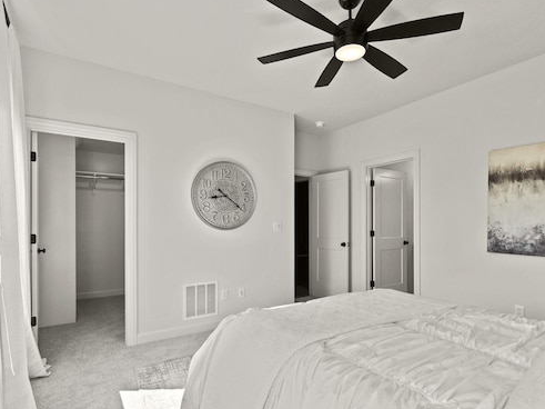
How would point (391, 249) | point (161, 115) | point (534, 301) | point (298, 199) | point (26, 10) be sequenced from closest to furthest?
point (26, 10), point (534, 301), point (161, 115), point (391, 249), point (298, 199)

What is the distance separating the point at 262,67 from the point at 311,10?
1368 mm

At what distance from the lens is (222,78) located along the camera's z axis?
342cm

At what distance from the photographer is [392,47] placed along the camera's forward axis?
2774mm

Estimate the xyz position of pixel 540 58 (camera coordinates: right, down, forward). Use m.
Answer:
(2.39, -1.30, 2.91)

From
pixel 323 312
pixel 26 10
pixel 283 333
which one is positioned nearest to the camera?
pixel 283 333

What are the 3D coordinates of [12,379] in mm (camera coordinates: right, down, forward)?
(-1395, 942, 1772)

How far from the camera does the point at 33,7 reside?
93.4 inches

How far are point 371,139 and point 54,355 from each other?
4372 mm

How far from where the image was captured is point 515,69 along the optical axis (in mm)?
3064

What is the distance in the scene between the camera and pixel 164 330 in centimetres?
342

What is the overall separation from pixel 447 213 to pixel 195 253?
112 inches

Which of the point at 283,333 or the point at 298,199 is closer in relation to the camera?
the point at 283,333

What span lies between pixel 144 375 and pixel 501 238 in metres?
3.42

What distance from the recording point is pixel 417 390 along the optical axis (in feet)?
3.53

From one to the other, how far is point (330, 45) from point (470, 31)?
4.08 ft

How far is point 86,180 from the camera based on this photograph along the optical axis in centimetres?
524

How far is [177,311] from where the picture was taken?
3521mm

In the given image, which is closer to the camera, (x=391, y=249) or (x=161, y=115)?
(x=161, y=115)

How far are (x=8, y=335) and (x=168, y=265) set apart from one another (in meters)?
1.74

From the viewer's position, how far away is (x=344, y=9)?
2269mm

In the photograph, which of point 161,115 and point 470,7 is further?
point 161,115

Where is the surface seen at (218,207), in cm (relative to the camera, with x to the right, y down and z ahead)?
(-63, 4, 384)
